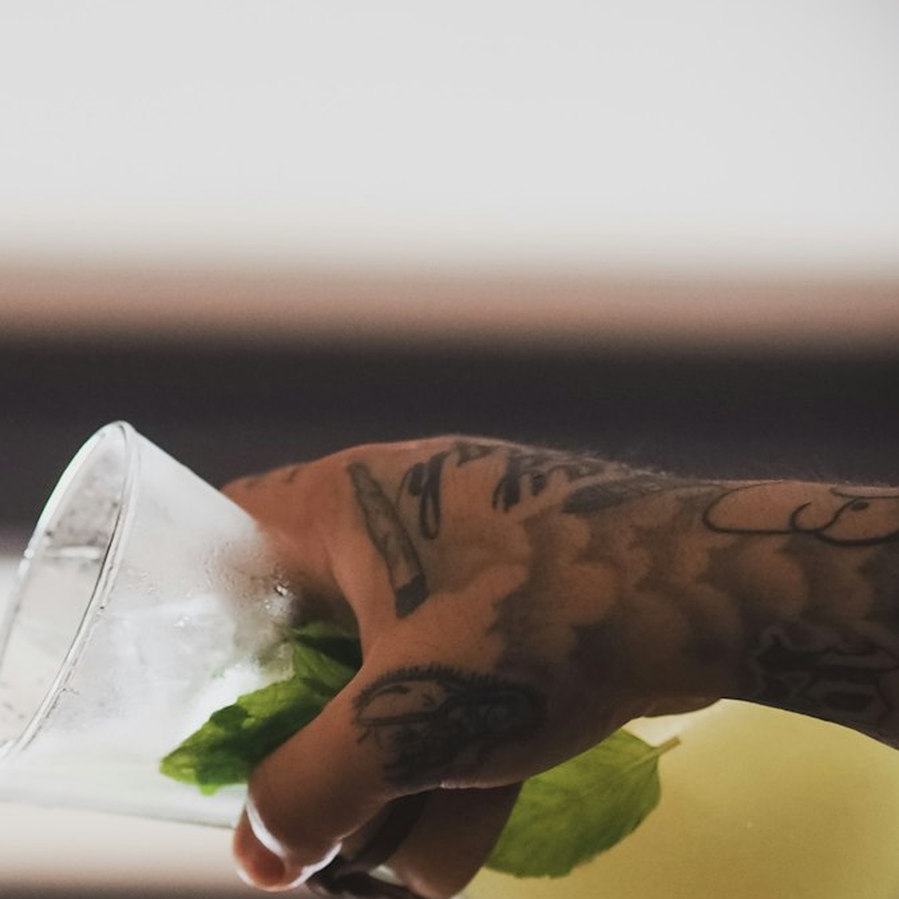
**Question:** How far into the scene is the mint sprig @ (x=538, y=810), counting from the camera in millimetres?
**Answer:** 752

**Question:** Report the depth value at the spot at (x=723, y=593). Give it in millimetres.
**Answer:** 692

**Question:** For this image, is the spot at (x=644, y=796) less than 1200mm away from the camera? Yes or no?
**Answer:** Yes

